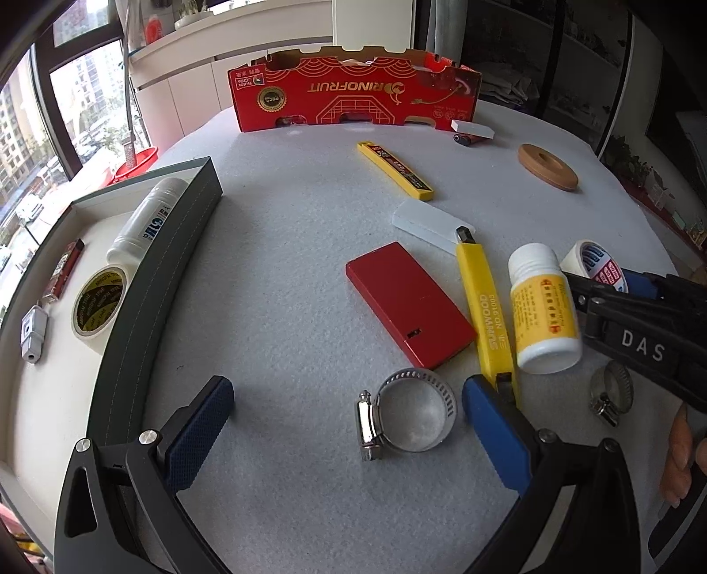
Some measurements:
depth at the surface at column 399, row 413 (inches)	4
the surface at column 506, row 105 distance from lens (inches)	26
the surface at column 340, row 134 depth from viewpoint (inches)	10
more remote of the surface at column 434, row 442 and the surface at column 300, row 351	surface at column 300, row 351
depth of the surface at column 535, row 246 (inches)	5
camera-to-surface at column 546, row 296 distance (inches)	4
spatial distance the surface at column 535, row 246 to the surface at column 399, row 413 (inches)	4
